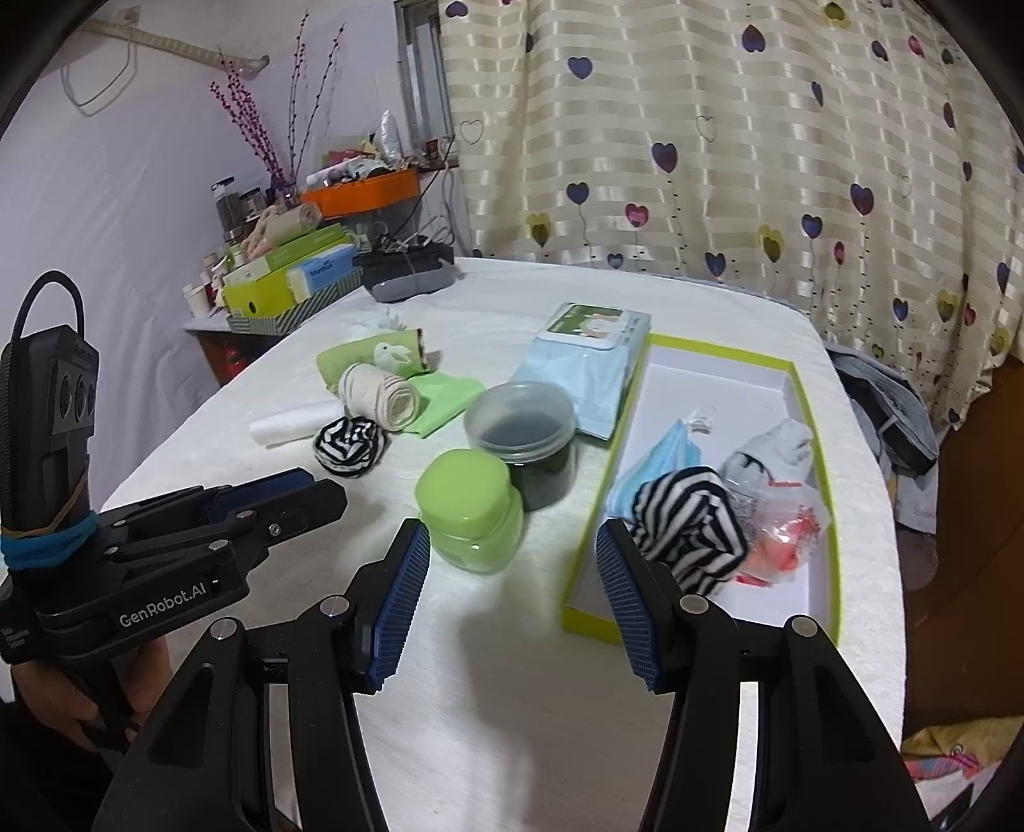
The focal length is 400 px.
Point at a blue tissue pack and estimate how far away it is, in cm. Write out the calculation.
Location: (588, 371)
Endpoints: (530, 344), (629, 379)
Size in the image = √((629 - 530)² + (379 - 344)²) = 105 px
Actual size ≈ 7.8 cm
Distance = focal length × actual size / size in the image = 400 × 7.8 / 105 = 29.7 cm
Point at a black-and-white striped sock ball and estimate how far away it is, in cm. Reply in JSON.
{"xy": [349, 448], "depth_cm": 29.7}
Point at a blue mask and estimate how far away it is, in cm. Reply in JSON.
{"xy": [660, 461], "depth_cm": 23.8}
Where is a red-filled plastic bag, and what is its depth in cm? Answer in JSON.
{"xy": [784, 531], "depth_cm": 16.2}
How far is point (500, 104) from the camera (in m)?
0.547
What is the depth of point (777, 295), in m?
0.632
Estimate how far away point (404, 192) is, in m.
0.811
